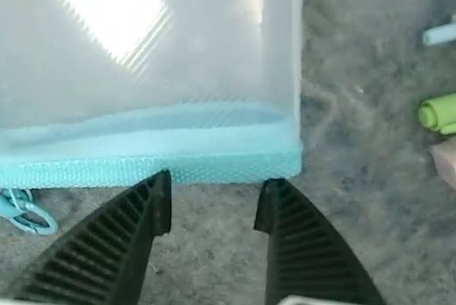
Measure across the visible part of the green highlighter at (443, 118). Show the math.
Real size ~ 1.3 cm
Opposite edges: (443, 96), (443, 134)
Size in pixels = 134 - 96 = 38 px
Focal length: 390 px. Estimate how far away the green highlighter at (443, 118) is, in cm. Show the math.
Distance from the camera = focal length * real size / size in pixels = 390 * 1.3 / 38 = 13.3 cm
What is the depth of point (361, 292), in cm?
8.2
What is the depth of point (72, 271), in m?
0.088
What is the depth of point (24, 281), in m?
0.084
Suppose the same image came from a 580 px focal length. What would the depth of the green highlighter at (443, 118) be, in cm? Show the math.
Distance from the camera = focal length * real size / size in pixels = 580 * 1.3 / 38 = 19.8 cm
